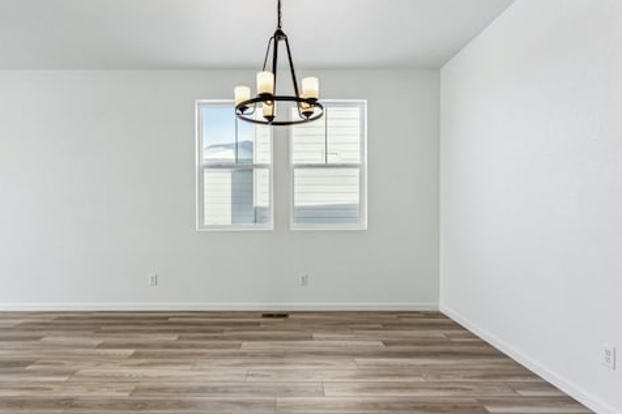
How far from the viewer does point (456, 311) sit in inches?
166

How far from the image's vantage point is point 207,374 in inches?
105

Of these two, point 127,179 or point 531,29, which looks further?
point 127,179

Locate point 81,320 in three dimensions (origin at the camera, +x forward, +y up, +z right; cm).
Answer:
(389, -119, -241)

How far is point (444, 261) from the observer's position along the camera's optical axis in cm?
453

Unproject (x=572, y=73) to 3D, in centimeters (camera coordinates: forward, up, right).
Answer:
(257, 81, 158)

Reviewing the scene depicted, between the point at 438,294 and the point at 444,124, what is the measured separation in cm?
192

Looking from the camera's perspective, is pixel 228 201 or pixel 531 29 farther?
pixel 228 201

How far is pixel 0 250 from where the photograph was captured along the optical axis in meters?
4.17

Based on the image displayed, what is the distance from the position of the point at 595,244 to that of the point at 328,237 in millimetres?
2579

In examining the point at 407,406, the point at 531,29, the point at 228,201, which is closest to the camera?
the point at 407,406

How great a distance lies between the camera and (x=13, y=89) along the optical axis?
165 inches

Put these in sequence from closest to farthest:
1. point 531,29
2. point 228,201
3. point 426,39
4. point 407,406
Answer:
point 407,406
point 531,29
point 426,39
point 228,201

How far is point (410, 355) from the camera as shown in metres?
3.15

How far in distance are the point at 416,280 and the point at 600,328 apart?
7.67 feet

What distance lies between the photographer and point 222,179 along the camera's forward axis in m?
4.52

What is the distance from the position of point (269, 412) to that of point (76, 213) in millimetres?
3386

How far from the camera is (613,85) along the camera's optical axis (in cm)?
226

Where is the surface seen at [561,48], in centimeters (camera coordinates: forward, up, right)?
(267, 100, 157)

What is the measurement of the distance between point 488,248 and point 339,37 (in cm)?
231

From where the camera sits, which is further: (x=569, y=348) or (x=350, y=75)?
(x=350, y=75)

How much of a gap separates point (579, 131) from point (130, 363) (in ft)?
11.0

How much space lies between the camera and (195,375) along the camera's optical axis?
2.63 meters
